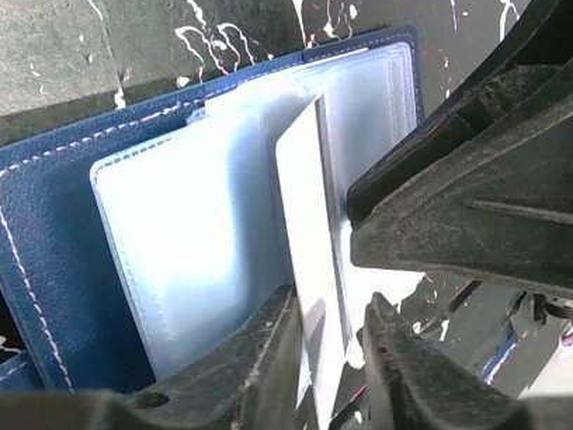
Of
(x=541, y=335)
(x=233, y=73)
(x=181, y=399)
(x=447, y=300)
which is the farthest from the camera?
(x=541, y=335)

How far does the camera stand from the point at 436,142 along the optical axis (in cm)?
16.3

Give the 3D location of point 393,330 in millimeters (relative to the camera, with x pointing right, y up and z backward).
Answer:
(22, -23, -109)

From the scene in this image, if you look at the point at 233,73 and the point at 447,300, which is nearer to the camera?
the point at 233,73

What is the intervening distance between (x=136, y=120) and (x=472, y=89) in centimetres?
9.6

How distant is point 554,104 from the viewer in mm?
124

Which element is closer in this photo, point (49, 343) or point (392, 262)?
point (49, 343)

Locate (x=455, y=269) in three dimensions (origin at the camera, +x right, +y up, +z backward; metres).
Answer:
(0.049, -0.015, -0.154)

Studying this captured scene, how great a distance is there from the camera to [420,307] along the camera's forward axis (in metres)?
0.25

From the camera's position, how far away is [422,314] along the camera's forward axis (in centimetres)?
25.2

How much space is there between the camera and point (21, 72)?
115 millimetres

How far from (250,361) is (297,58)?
0.332ft

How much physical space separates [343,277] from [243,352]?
85 mm

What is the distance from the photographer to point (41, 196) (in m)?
0.12

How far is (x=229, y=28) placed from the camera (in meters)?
0.15

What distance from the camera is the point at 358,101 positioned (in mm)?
181

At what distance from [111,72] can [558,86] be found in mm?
103
